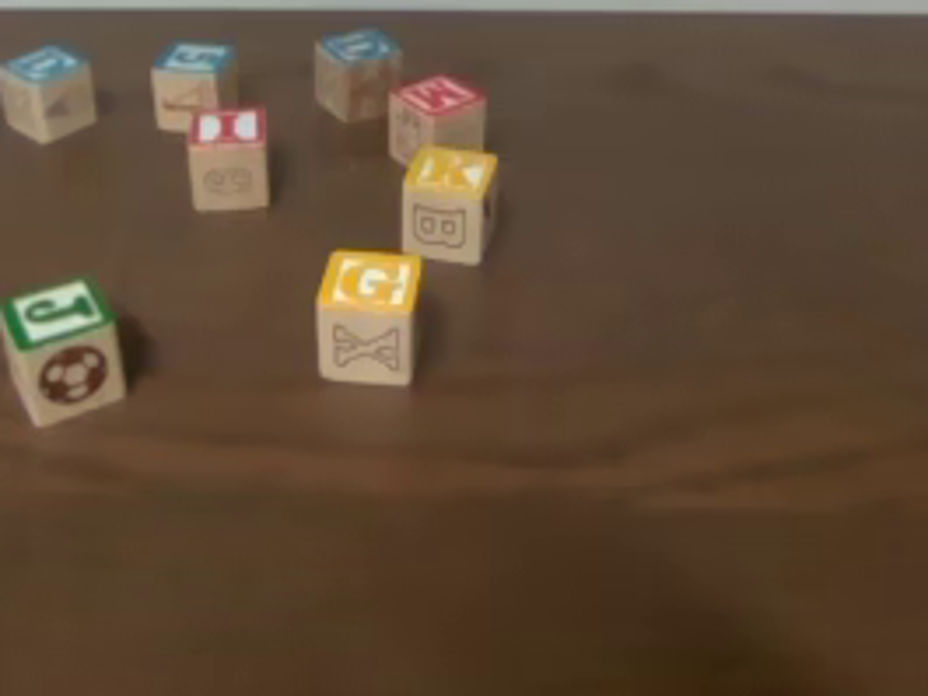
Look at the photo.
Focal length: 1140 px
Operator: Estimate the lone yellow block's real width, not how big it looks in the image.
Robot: Something like 1.2 inches.
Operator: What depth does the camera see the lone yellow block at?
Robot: Maybe 13.7 inches.
